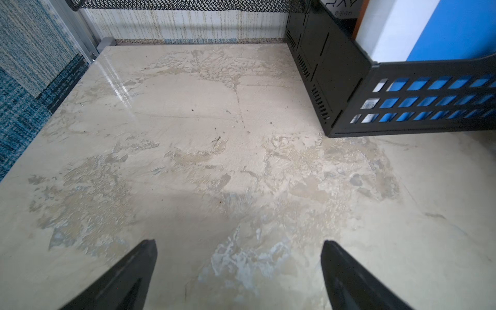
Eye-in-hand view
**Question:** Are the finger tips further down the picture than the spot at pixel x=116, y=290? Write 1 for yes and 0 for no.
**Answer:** 0

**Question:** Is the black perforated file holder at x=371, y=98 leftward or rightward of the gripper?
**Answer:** right

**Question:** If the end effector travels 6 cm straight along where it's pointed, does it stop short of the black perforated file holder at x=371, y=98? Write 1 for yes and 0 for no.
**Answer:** 1

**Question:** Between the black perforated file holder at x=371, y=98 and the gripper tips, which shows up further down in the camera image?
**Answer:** the gripper tips

